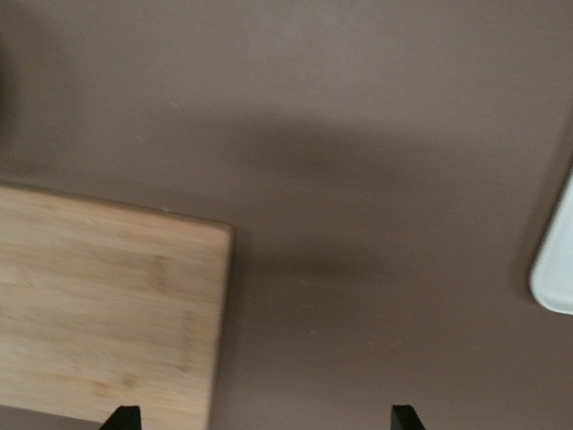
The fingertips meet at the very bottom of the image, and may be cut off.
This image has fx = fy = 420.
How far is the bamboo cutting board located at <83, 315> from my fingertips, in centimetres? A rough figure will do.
about 29 cm
